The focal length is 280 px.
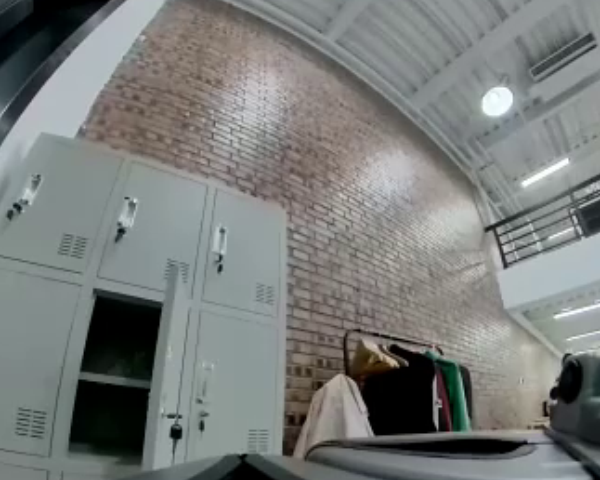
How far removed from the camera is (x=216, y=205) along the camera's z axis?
92.9 centimetres

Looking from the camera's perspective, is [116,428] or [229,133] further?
[229,133]

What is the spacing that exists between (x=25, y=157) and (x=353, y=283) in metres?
1.81

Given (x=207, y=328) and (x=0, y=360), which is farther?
(x=207, y=328)

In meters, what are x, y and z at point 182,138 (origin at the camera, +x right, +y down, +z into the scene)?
(-0.639, -0.612, 1.560)

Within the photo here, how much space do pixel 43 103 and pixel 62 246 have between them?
1.710ft

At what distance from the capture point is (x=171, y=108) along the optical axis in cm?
162.8

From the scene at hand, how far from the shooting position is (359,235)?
217.2 cm

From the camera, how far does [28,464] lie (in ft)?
0.90

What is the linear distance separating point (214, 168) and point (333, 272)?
37.16 inches

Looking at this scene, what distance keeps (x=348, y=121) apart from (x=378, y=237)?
140.7 centimetres

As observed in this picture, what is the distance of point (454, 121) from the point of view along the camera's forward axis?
534.5 centimetres

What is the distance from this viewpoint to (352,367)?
1285 mm

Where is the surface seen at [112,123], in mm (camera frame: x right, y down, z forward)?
(-946, -685, 1318)

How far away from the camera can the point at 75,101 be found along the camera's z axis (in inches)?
38.25

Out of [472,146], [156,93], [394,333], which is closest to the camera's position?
[156,93]

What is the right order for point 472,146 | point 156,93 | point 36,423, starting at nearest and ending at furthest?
1. point 36,423
2. point 156,93
3. point 472,146

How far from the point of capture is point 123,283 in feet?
2.02

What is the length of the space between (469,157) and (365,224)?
4945 mm

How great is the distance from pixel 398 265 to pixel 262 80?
1919 mm

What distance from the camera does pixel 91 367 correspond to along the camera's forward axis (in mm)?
557

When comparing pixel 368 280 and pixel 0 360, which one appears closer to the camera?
pixel 0 360

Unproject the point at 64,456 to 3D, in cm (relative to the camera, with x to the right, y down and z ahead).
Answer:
(-48.8, 43.0, 33.2)
